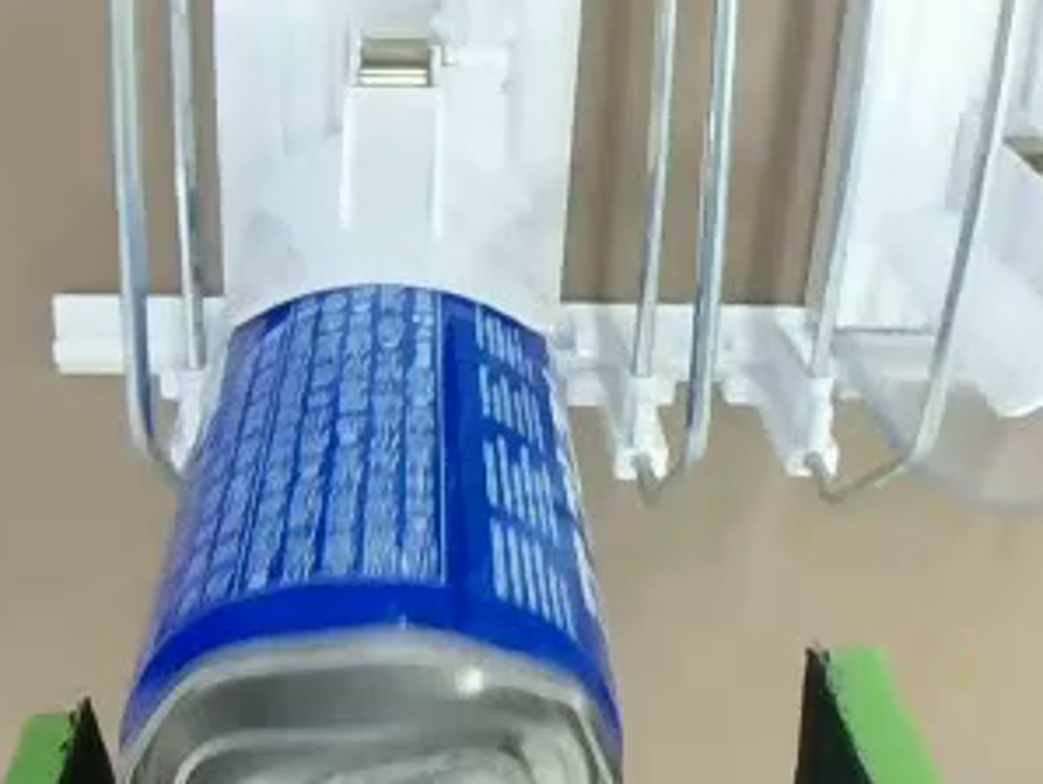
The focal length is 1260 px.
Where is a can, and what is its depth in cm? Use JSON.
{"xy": [372, 740], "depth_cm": 11.4}
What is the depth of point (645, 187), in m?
0.24
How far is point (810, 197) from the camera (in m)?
0.24
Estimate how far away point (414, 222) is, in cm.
20.9
